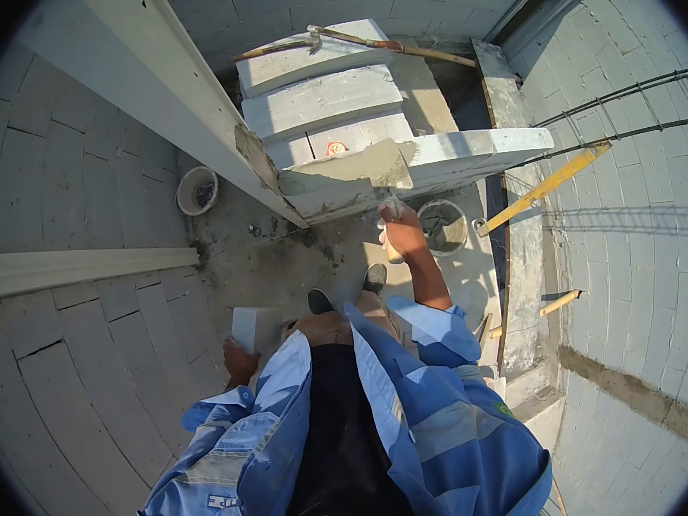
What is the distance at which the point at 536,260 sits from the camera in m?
1.324

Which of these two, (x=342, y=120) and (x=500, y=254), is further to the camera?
(x=500, y=254)

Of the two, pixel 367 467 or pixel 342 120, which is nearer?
pixel 367 467

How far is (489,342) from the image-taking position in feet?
4.673

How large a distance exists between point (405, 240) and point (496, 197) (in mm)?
2505

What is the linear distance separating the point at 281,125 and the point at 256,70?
25.4 cm

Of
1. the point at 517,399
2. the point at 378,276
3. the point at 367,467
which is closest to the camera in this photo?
the point at 367,467

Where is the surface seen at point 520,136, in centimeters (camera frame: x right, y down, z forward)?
(53.4, -37.5, 60.9)

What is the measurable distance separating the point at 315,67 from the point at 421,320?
919 millimetres

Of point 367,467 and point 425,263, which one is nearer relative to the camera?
point 367,467

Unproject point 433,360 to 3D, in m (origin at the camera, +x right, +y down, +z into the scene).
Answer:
(0.150, 0.172, 0.402)

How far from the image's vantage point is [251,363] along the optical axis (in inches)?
24.97

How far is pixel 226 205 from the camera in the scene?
1338 mm

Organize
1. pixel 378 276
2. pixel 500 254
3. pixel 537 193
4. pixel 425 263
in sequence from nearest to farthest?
pixel 425 263, pixel 537 193, pixel 378 276, pixel 500 254

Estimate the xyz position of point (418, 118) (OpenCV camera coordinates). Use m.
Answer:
(0.437, -0.824, 1.355)

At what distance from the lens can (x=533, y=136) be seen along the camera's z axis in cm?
61.4

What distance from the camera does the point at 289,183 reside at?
1.927 ft

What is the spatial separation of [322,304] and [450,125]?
1276 mm

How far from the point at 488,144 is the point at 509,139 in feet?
0.283

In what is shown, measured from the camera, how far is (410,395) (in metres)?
0.264

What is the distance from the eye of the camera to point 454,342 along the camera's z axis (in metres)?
0.376

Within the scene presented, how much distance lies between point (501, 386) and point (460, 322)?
1531 mm

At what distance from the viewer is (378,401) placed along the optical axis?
27.2 centimetres
